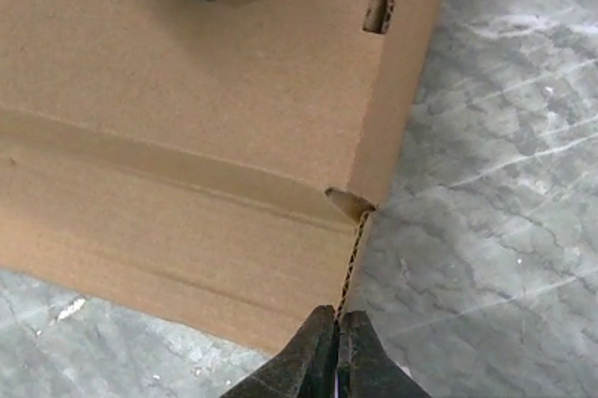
L/R offset to the cardboard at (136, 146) from the tips? I need it in mm.
Answer:
Just about 47 millimetres left.
tcp to the cardboard along the approach axis, how far
I need it in mm.
Answer:
About 18 millimetres, forward only.
